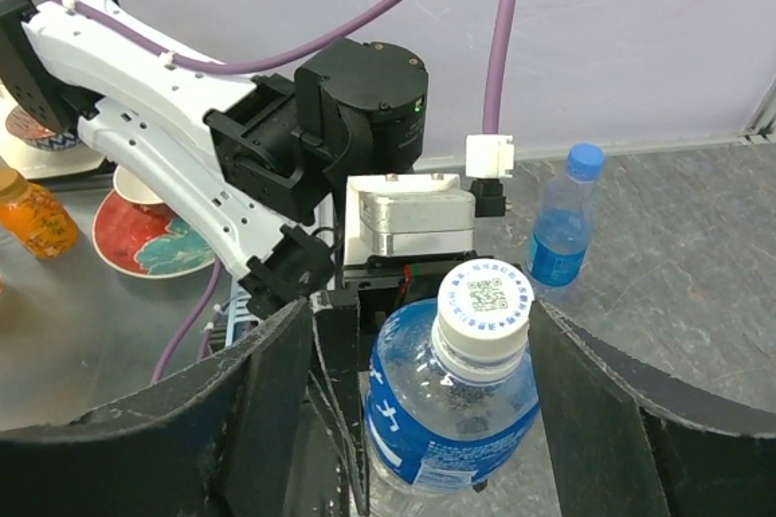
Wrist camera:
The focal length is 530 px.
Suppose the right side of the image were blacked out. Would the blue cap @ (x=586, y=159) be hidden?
yes

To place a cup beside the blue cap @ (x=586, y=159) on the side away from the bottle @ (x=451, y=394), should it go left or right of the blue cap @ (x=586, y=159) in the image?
right

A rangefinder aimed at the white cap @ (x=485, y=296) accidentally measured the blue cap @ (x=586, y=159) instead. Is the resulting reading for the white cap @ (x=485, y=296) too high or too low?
too high

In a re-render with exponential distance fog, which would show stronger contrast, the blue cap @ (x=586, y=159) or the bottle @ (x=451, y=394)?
the bottle

